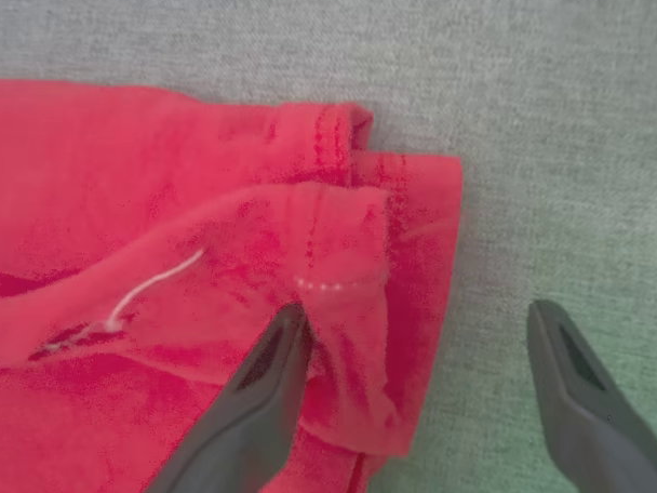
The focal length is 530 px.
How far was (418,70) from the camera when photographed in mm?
124

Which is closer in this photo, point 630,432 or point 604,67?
point 630,432

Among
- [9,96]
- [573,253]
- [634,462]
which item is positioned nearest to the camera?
[634,462]

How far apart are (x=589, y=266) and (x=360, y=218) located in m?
0.053

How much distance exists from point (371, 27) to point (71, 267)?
93 mm

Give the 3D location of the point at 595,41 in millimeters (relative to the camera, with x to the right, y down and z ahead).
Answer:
(60, -47, 112)

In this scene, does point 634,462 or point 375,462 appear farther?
point 375,462

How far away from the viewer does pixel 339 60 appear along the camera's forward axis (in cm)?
13.1

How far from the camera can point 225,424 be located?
0.079 m

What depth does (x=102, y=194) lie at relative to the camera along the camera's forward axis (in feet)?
0.445

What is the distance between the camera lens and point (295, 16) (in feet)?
0.448

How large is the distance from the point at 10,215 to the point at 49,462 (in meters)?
0.062

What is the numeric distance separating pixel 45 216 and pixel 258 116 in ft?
0.195

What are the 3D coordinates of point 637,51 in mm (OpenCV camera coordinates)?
(69, -44, 109)

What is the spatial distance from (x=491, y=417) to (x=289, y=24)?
0.107 metres

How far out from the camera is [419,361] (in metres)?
0.116

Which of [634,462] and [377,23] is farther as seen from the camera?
[377,23]

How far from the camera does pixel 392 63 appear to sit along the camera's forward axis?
127mm

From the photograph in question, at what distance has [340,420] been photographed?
112 mm

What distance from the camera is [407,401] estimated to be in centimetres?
11.6

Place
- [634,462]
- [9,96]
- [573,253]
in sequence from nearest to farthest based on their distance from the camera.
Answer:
[634,462]
[573,253]
[9,96]

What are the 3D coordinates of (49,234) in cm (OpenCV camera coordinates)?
(-6.8, -0.3, 14.0)

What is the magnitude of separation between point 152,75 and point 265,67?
0.107 ft
